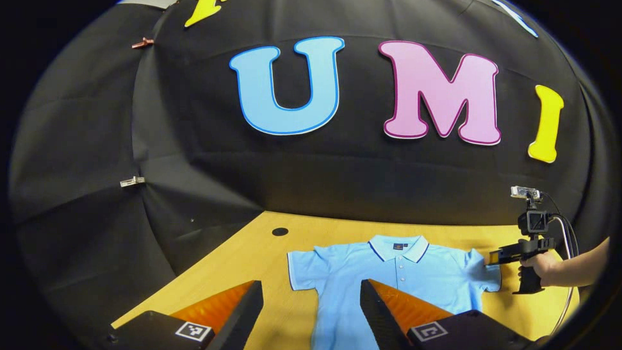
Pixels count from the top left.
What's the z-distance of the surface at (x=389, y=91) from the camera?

45.2 cm.

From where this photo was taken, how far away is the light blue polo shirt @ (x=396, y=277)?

38.8 cm.

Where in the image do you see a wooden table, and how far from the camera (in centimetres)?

(x=262, y=264), 47.1 cm

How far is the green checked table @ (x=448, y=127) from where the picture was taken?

No green checked table visible.

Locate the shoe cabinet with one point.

Not in frame.

